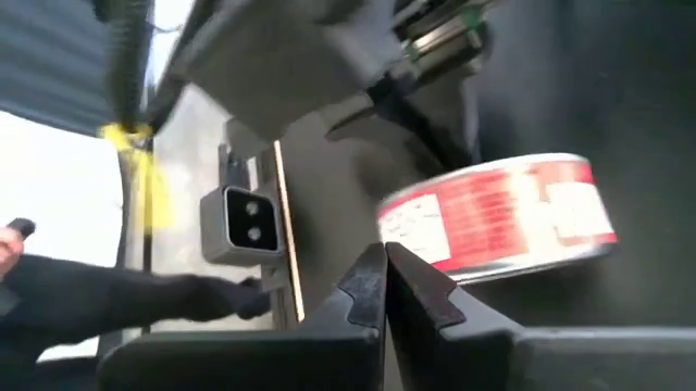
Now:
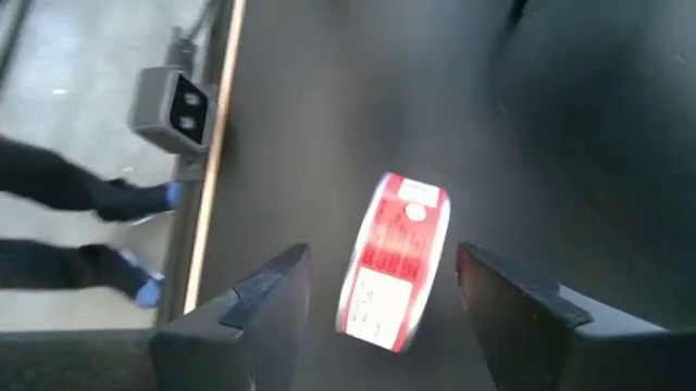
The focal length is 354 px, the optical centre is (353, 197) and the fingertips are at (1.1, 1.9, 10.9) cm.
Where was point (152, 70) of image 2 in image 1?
[205, 198]
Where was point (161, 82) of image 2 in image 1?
[217, 206]
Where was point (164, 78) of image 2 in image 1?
[219, 202]
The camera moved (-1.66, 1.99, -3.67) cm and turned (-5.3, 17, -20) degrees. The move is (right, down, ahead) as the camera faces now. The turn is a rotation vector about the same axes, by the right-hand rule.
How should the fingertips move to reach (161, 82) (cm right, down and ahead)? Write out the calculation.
Match in image 1: (217, 206)
Lens distortion: small
With the camera's turn undone = (217, 206) rotated by (5.3, -17, 20) degrees = (89, 95)
Disparity in x = 89 - 161 = -72 px
Pixels from centre = 89 - 353 = -264 px
Depth = (focal length · move right - pixels from centre · move ahead) / disparity = (354 · (-1.66) - (-264) · (-3.67)) / (-72) = (-587.64 - 968.88) / (-72) = -1556.52 / (-72) = 21.6 cm
Right of the camera ≈ -11.8 cm
Down from the camera ≈ -7.2 cm
From the fingertips = (right, down, depth) - fingertips = (-11.8, -7.2, 21.6) - (1.1, 1.9, 10.9) = (-12.9, -9.1, 10.7) cm
Is that point where the fingertips would close? no
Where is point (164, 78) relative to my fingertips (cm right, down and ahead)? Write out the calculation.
Match in image 1: (219, 202)
Lens distortion: small
With the camera's turn undone = (219, 202) rotated by (5.3, -17, 20) degrees = (94, 92)
Disparity in x = 94 - 164 = -70 px
Pixels from centre = 94 - 353 = -259 px
Depth = (focal length · move right - pixels from centre · move ahead) / disparity = (354 · (-1.66) - (-259) · (-3.67)) / (-70) = (-587.64 - 950.53) / (-70) = -1538.17 / (-70) = 22.0 cm
Right of the camera ≈ -11.9 cm
Down from the camera ≈ -7.5 cm
From the fingertips = (right, down, depth) - fingertips = (-11.9, -7.5, 22.0) - (1.1, 1.9, 10.9) = (-13.0, -9.4, 11.1) cm
Is that point where the fingertips would close? no
